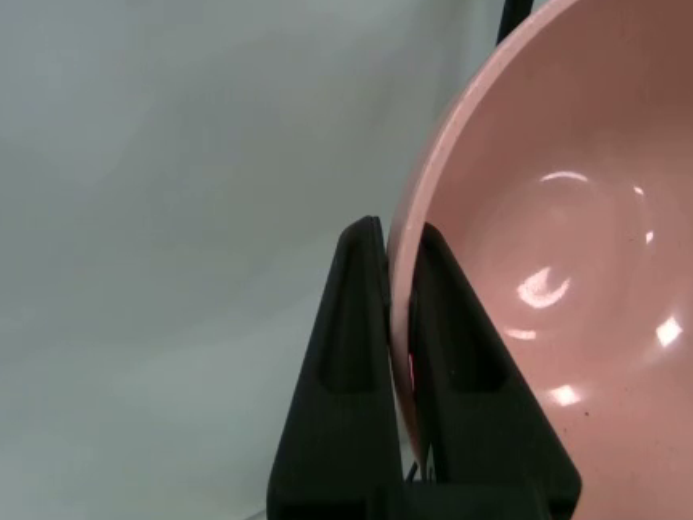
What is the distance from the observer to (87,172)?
186 millimetres

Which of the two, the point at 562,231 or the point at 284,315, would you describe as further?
the point at 284,315

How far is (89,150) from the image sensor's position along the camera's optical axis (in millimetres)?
180

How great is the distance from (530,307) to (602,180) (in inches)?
1.79

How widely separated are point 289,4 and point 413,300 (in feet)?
0.406

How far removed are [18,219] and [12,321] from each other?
0.056 meters

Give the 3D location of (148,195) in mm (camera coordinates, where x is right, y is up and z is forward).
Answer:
(-77, 25, 206)

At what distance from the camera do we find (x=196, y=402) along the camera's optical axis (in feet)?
1.107

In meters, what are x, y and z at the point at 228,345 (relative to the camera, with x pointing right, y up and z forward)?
(-0.069, -0.051, 0.309)

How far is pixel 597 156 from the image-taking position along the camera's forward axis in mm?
158

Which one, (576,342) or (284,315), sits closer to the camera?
(576,342)

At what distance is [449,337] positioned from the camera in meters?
0.094

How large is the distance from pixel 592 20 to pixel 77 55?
141mm

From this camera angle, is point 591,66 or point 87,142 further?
point 87,142

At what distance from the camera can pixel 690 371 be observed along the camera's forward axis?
164 mm

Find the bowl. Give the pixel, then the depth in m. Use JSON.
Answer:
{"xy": [645, 247], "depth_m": 0.167}

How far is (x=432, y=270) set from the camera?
0.352 feet

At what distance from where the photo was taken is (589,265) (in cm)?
16.8
